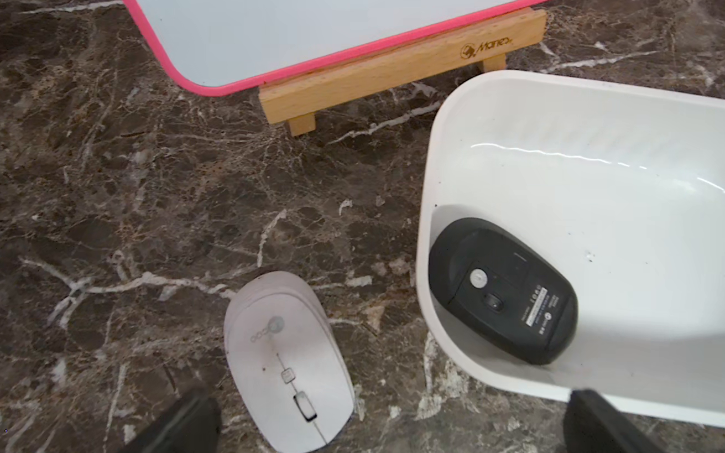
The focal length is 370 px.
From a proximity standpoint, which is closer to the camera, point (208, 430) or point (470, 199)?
point (208, 430)

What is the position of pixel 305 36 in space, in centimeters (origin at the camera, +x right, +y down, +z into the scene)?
(-3.3, -10.6, 21.7)

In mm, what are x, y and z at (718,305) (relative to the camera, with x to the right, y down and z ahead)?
(236, 49, 232)

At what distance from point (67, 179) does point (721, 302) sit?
45.6 centimetres

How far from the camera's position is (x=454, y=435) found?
0.23 meters

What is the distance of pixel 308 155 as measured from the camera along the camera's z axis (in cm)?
27.4

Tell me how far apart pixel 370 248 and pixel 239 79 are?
0.426 feet

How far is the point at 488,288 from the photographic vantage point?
0.21m

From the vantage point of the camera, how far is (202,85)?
0.740 ft

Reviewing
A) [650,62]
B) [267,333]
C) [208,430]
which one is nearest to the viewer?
[208,430]

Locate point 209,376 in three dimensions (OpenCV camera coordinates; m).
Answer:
(-0.093, 0.086, 0.246)

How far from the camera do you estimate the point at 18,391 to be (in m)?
0.25

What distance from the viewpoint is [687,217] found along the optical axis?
0.24m

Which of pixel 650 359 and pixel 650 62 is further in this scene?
pixel 650 62

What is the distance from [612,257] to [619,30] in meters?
0.18

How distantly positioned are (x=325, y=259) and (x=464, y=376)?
11.4 cm

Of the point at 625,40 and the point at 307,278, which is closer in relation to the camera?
the point at 307,278

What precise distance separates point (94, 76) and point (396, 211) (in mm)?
254

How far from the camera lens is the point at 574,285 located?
23.9cm

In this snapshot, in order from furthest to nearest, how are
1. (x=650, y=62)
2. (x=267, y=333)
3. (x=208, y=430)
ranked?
(x=650, y=62)
(x=267, y=333)
(x=208, y=430)

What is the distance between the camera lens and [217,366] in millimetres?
246

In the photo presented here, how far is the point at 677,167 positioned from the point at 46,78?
1.553 feet

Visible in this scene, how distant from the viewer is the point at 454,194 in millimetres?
254
